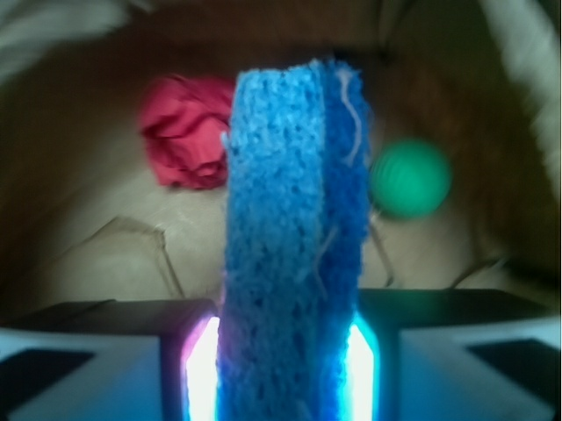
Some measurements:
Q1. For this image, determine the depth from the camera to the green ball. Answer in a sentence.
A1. The camera is 5.4 inches from the green ball.

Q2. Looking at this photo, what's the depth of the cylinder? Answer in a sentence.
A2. No cylinder in view, so I can't say.

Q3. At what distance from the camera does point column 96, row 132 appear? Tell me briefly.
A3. 5.1 inches from the camera.

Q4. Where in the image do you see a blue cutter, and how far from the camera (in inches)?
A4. I can't find the blue cutter in this picture.

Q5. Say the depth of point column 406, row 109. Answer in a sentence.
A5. The camera is 6.4 inches from point column 406, row 109.

